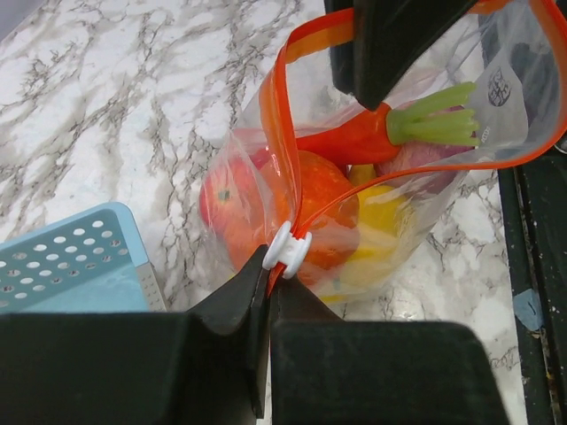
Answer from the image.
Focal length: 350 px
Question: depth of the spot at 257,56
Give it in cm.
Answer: 49.2 centimeters.

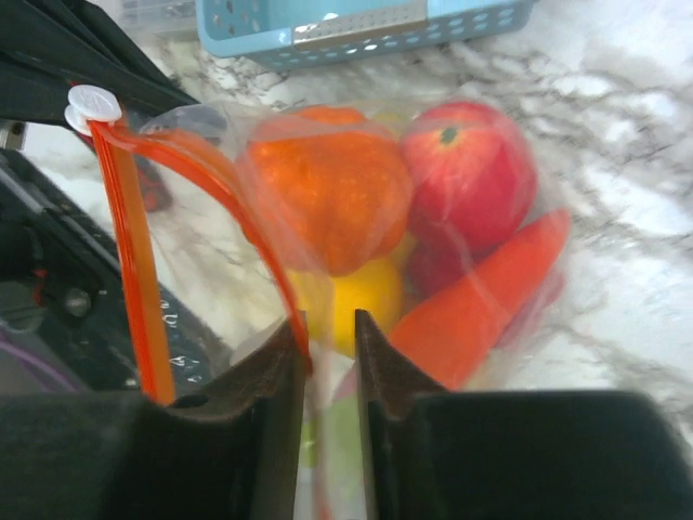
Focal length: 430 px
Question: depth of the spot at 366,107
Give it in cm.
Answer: 32.3 centimeters.

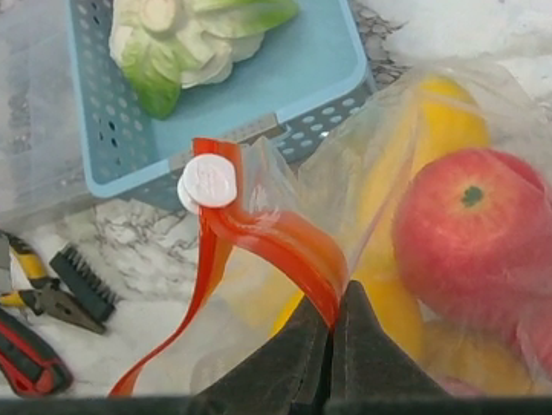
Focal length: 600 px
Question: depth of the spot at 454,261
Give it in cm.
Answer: 23.3 centimeters.

